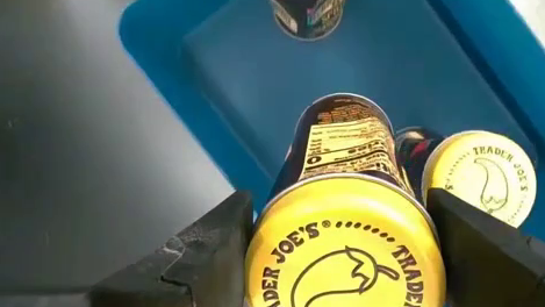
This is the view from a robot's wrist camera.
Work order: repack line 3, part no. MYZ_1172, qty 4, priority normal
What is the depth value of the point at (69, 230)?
Maybe 0.29 meters.
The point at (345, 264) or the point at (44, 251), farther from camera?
The point at (44, 251) is farther.
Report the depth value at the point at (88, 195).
Approximately 0.29 meters.
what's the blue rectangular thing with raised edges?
It's a blue plastic tray or bin.
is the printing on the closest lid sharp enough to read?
Yes, it's readable
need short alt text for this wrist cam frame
Gripper holding a Trader Joe's can over a blue tray
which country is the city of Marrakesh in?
Morocco
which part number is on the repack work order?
The part number is MYZ_1172.
